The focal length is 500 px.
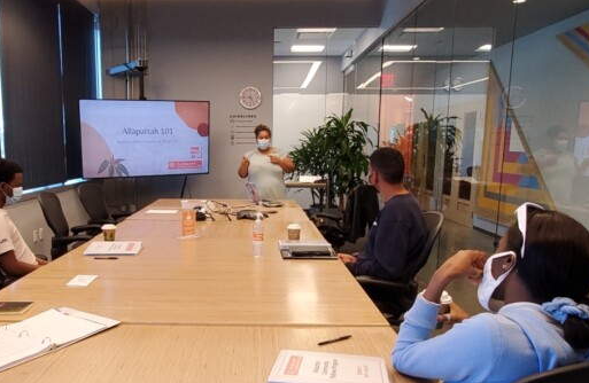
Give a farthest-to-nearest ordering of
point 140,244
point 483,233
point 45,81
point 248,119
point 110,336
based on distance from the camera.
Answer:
1. point 248,119
2. point 45,81
3. point 483,233
4. point 140,244
5. point 110,336

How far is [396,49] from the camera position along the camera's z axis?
5969 mm

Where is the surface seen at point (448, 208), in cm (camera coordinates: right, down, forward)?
(123, 15, 440)

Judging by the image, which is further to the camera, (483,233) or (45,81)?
(45,81)

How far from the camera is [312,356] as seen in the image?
132cm

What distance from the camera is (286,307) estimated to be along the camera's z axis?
1.77 meters

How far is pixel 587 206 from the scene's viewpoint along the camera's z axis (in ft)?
8.54

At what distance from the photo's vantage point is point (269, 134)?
16.3 feet

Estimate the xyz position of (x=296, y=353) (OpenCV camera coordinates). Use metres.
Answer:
(0.00, 0.43, 1.32)

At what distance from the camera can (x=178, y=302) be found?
5.82 ft

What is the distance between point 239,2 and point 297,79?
2.08m

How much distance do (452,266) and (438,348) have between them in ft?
1.07

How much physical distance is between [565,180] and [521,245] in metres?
1.73

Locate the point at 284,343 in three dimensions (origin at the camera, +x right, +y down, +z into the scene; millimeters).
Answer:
(-36, 442, 1441)

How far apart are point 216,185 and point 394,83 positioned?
103 inches

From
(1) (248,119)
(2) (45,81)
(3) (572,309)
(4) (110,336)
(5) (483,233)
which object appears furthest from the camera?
(1) (248,119)

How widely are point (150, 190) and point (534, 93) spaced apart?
198 inches

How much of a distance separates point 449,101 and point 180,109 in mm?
3226

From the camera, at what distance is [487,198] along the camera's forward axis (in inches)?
143

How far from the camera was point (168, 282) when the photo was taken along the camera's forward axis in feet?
6.62

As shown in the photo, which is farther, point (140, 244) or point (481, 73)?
point (481, 73)

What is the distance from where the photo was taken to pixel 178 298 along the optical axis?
1.81m

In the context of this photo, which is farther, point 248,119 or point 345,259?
point 248,119
